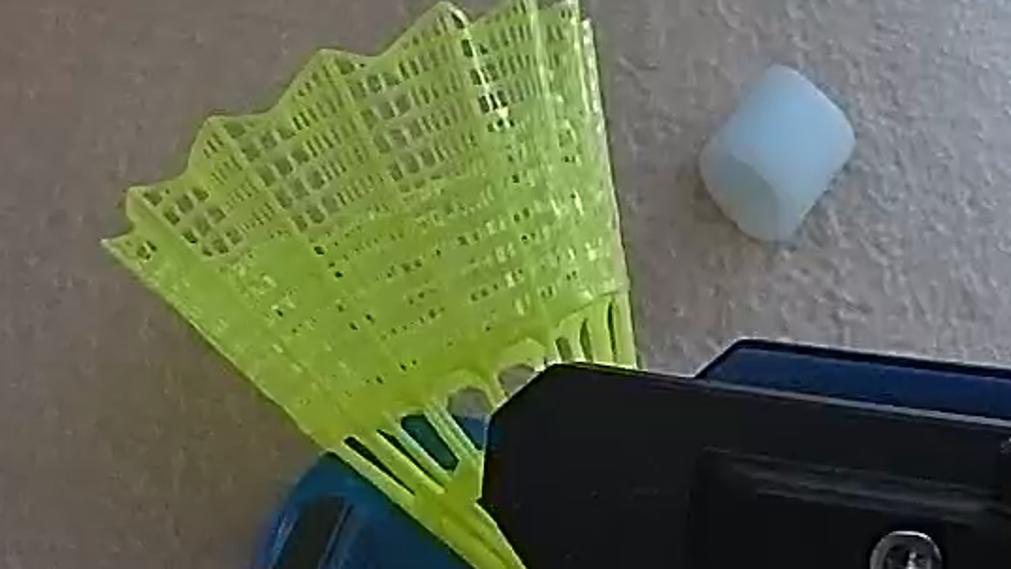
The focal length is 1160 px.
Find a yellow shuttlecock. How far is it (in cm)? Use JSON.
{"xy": [394, 242], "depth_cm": 10.9}
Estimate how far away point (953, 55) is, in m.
0.254
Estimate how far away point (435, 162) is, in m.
0.108
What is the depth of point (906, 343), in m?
0.206
